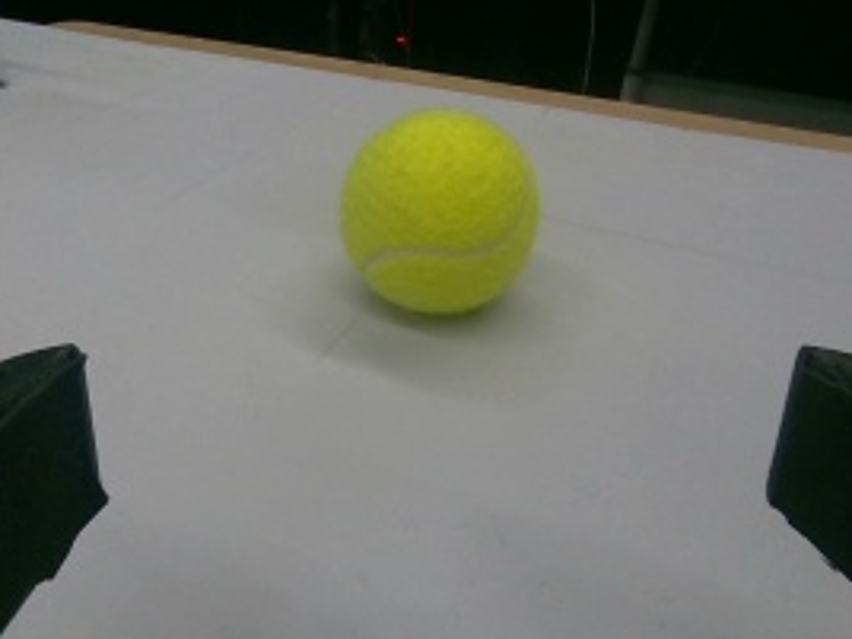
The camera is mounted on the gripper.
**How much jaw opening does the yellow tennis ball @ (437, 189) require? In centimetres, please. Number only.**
6.2

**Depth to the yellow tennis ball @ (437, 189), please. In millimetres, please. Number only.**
200

